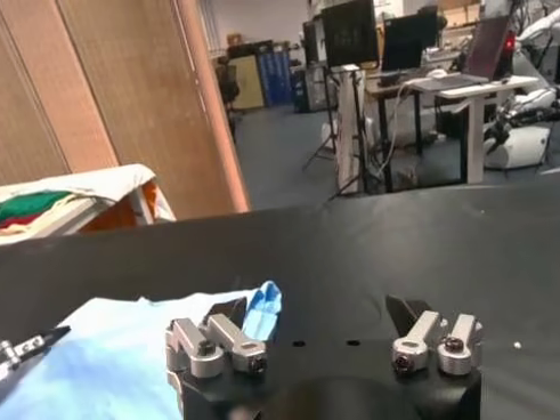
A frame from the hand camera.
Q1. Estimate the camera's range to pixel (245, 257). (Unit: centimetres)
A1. 57.9cm

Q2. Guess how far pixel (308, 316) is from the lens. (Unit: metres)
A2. 0.425m

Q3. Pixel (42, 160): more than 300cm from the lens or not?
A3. no

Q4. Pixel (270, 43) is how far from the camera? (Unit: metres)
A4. 6.066m

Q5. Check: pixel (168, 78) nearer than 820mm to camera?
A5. no

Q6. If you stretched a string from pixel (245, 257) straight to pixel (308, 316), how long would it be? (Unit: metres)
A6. 0.182m

